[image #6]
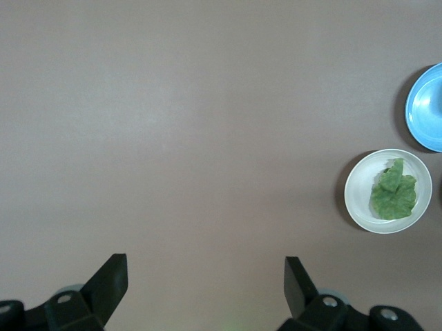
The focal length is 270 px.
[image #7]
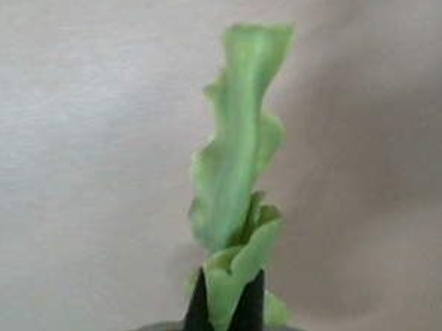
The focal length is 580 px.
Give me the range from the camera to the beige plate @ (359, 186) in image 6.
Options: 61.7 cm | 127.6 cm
61.7 cm
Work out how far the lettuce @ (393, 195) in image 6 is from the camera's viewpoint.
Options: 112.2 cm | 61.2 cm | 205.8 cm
61.2 cm
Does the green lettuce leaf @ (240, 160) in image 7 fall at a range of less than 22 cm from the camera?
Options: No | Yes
Yes
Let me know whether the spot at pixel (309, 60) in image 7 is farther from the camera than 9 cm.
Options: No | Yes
Yes
